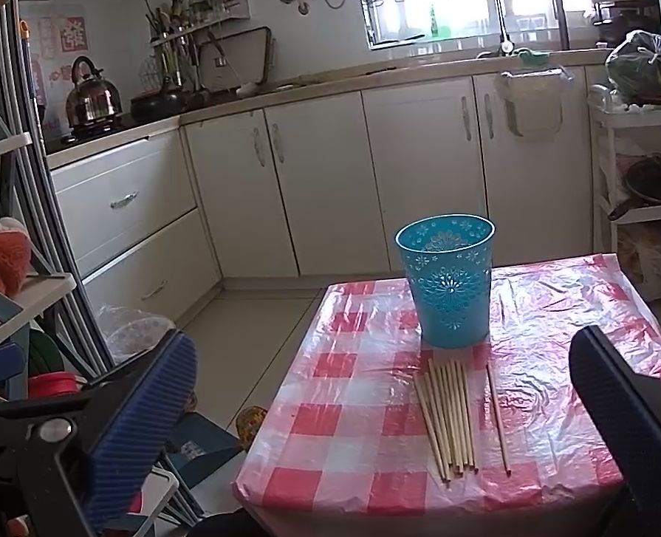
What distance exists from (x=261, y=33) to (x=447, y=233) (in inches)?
67.35

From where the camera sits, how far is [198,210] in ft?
5.917

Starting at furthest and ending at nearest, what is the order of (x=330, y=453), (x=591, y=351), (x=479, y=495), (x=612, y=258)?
1. (x=612, y=258)
2. (x=330, y=453)
3. (x=479, y=495)
4. (x=591, y=351)

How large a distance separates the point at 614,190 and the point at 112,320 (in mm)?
1503

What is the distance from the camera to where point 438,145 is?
1.416 m

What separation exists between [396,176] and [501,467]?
4.016 ft

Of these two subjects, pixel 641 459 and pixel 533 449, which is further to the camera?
pixel 533 449

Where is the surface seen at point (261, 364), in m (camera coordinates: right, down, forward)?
(-0.228, 0.314, 1.448)

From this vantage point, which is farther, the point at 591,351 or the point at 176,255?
the point at 176,255

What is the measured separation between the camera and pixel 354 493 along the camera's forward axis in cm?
42.0

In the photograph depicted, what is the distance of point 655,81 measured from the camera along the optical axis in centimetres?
87.5

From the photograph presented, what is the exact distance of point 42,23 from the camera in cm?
147.0

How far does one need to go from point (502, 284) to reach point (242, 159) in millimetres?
1204

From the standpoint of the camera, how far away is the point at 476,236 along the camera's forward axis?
0.633 meters

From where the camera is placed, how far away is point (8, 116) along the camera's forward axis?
0.538m

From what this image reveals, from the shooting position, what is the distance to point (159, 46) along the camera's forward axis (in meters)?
1.956

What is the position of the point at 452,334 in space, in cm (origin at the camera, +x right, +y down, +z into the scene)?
(16.7, 9.5, 61.1)

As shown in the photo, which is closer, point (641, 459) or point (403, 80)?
point (641, 459)

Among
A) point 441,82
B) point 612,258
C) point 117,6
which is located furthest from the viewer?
point 117,6

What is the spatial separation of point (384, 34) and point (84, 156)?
4.536 ft

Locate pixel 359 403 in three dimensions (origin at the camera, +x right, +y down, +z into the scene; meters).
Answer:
(0.033, 0.171, 0.556)

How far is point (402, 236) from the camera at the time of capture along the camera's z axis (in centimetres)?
63.8

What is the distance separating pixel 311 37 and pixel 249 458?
1.883 m
